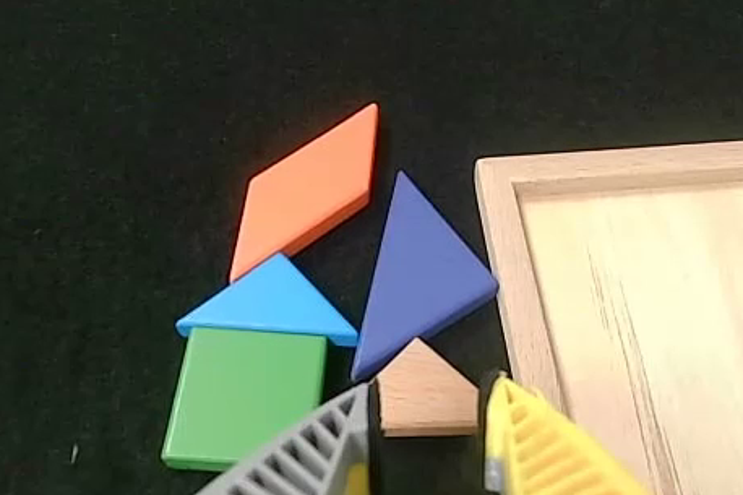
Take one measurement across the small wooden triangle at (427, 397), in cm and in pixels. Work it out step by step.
True span ≈ 2.3 cm
Edge pixels: (427, 346), (427, 435)
Apparent span = 435 − 346 = 89 px
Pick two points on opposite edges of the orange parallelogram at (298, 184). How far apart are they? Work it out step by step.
True span ≈ 2.6 cm
Edge pixels: (282, 157), (327, 230)
Apparent span = √((327 − 282)² + (230 − 157)²) = 86 px
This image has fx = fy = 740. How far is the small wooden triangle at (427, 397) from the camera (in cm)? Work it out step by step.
Distance from the camera = focal length × true span ÷ apparent span = 740 × 2.3 ÷ 89 = 19.1 cm
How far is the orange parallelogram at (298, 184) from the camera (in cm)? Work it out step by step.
Distance from the camera = focal length × true span ÷ apparent span = 740 × 2.6 ÷ 86 = 22.4 cm
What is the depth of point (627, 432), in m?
0.183
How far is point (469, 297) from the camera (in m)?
0.198
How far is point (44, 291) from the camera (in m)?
0.194
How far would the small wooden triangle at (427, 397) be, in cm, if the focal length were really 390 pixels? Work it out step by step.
Distance from the camera = focal length × true span ÷ apparent span = 390 × 2.3 ÷ 89 = 10.1 cm
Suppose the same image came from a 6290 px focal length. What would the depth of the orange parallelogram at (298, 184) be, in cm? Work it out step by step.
Distance from the camera = focal length × true span ÷ apparent span = 6290 × 2.6 ÷ 86 = 190.2 cm
